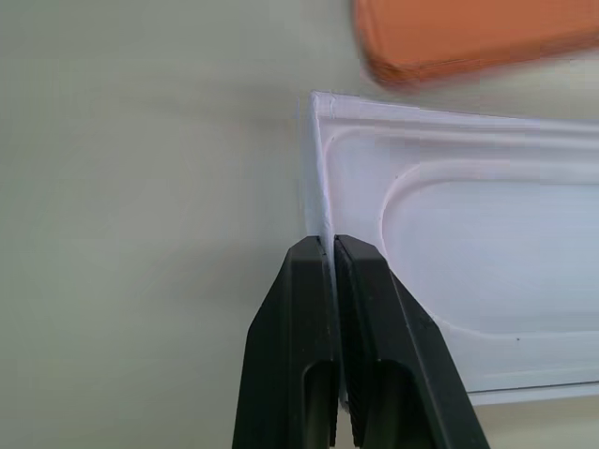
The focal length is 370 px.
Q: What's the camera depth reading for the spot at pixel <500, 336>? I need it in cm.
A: roughly 10.1 cm
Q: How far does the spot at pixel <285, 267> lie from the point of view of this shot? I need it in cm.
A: roughly 7.6 cm
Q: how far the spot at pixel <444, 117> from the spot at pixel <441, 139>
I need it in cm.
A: roughly 0.7 cm
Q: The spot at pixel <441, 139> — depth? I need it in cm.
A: roughly 12.2 cm
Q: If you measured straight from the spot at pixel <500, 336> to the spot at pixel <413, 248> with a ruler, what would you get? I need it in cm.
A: roughly 3.3 cm
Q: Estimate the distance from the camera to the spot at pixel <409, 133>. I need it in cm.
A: roughly 11.9 cm
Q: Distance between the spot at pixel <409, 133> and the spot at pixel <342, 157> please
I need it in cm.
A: roughly 2.5 cm
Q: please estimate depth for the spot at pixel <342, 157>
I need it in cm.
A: roughly 11.2 cm
